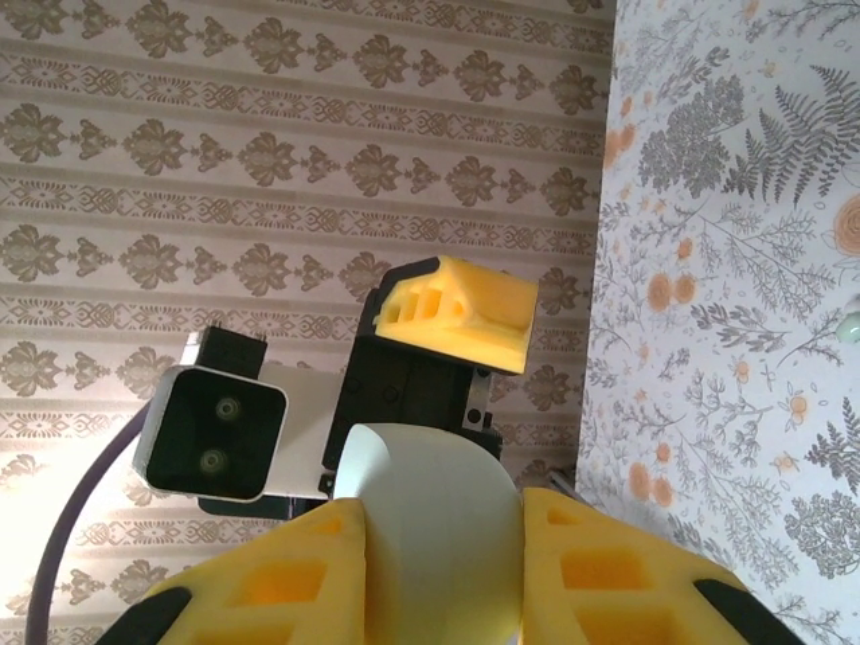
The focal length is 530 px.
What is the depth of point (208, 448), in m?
0.176
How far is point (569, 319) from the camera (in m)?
0.767
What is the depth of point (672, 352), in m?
0.520
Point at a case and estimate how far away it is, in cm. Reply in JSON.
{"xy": [444, 539], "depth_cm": 7.6}
